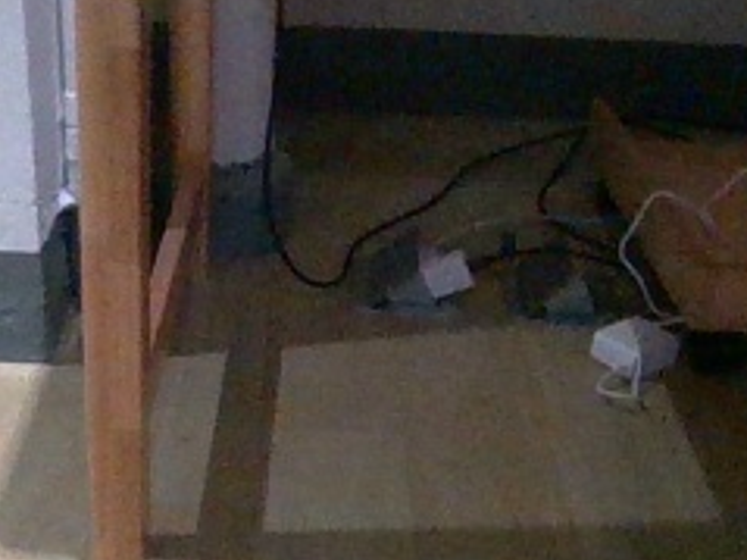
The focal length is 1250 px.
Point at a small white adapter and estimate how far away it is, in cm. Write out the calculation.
Position in the image: (636, 345)
Edges: (596, 330), (666, 365)
Apparent size = sqrt((666 - 596)**2 + (365 - 330)**2) = 78 px
True size ~ 6.9 cm
Distance from the camera = focal length * true size / apparent size = 1250 * 6.9 / 78 = 110.6 cm
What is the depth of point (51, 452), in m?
1.01
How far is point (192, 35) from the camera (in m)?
1.16
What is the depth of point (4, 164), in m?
1.20
